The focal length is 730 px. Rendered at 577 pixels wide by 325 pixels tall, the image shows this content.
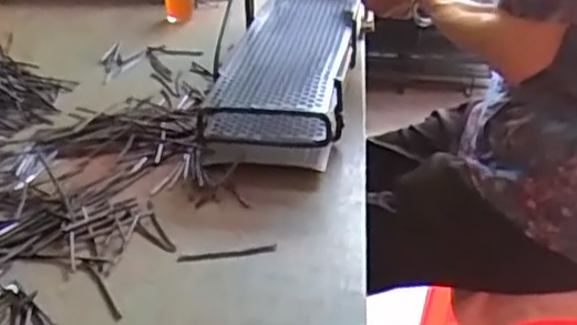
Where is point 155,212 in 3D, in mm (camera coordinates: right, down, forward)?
(-142, 53, 778)

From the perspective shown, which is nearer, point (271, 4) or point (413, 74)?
point (271, 4)

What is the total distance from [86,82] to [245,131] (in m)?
0.351

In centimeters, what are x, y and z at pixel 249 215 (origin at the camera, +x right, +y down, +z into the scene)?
(-4.2, 5.6, 78.7)

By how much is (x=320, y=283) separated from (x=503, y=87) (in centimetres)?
41.0

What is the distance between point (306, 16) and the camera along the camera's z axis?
3.693 feet

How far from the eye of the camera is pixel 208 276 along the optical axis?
0.677 m

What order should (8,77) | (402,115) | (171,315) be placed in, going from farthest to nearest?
1. (402,115)
2. (8,77)
3. (171,315)

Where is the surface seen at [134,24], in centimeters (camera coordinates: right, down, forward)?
(-29.7, -26.5, 137.8)

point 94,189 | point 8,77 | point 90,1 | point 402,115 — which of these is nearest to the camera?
point 94,189

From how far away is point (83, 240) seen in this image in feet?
2.380

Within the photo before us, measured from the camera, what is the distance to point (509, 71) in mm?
861

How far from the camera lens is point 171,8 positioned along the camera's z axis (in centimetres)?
134.4

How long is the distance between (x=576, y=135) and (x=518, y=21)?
0.469 feet

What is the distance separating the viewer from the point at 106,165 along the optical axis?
851mm

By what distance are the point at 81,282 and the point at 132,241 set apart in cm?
7.5

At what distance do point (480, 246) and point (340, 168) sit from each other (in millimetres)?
181

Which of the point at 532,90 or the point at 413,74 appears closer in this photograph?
the point at 532,90

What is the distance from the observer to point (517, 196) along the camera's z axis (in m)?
0.852

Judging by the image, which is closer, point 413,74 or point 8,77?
point 8,77

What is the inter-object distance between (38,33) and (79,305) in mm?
786

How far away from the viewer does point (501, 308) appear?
0.907m

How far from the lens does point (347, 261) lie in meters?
0.714
